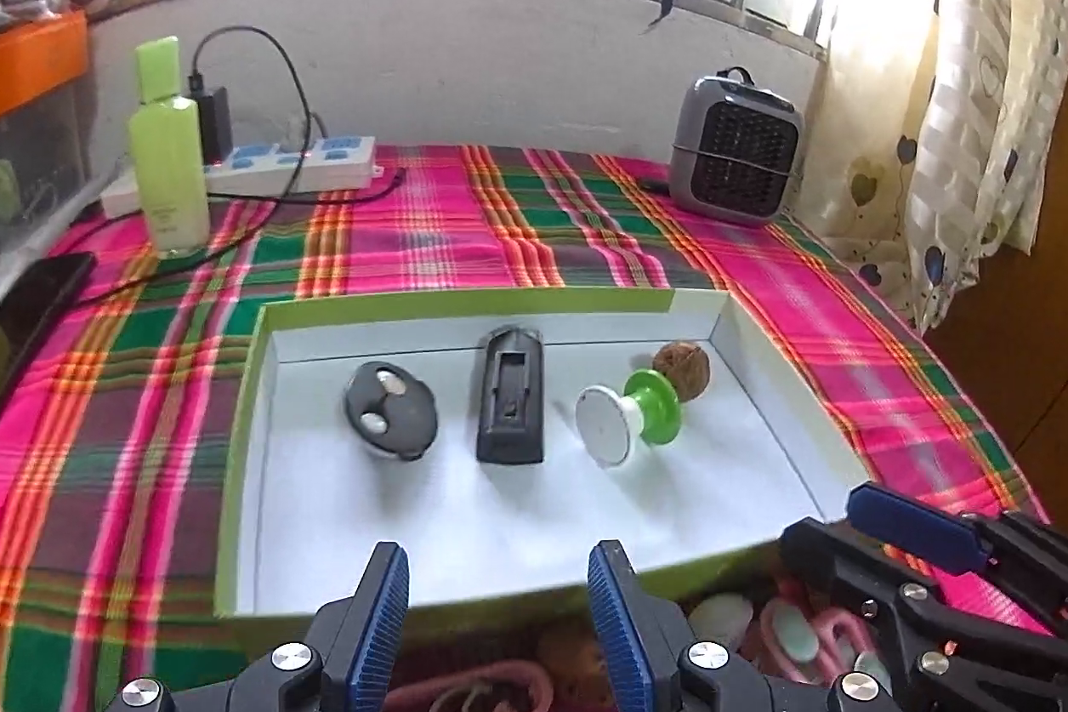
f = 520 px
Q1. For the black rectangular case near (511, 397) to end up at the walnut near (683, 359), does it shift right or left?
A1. Right

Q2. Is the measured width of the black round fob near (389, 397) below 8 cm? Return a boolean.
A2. True

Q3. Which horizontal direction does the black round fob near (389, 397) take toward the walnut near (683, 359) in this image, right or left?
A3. Right

